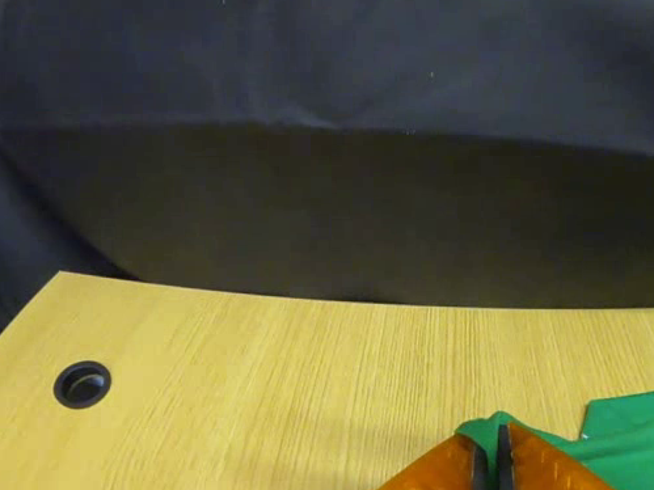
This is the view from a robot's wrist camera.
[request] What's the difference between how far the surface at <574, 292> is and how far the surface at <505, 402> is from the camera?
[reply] The distance from the camera to the surface at <574, 292> exceeds that to the surface at <505, 402> by 44 mm.
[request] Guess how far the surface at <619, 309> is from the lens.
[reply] The camera is separated from the surface at <619, 309> by 270 mm.
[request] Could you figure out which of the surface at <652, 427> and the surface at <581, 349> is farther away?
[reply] Comparing the surface at <581, 349> and the surface at <652, 427>, the more distant object is the surface at <581, 349>.
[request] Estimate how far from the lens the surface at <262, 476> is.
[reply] The estimated depth of the surface at <262, 476> from the camera is 228 mm.
